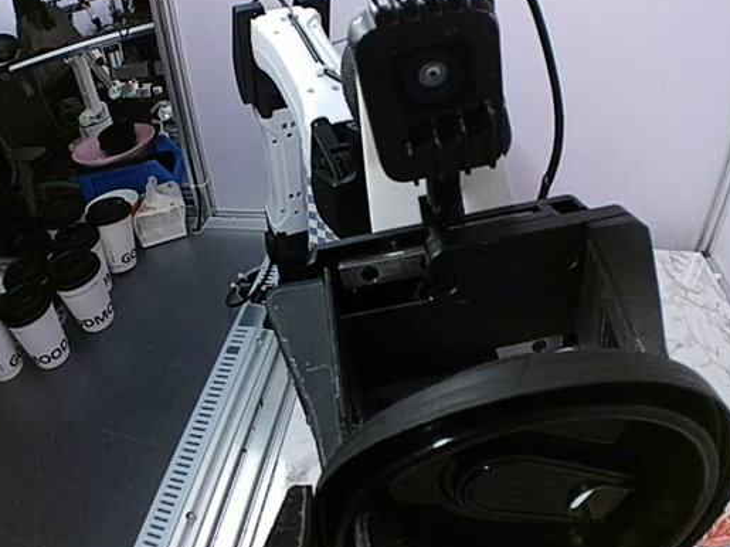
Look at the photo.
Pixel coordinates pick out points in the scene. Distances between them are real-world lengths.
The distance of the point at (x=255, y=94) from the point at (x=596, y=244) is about 405 mm.
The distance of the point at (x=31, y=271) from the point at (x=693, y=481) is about 797 mm.
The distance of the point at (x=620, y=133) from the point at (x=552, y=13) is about 247 mm.
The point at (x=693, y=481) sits 77 mm from the camera.
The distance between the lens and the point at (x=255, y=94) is 458 mm.
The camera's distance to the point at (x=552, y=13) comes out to 658 mm.
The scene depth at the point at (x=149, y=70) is 909 mm.
